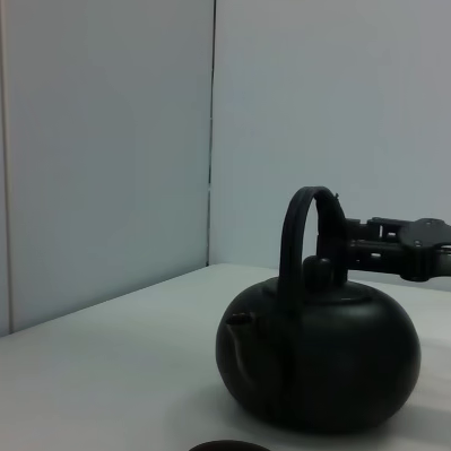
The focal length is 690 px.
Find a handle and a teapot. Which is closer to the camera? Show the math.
Handle: pixel (332, 222), depth ≈ 47.3 cm
Teapot: pixel (317, 349), depth ≈ 40.5 cm
Compare the depths: 40.5 < 47.3
Answer: teapot
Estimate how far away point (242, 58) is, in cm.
88.4
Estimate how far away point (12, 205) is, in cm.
62.3
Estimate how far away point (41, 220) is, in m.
0.66
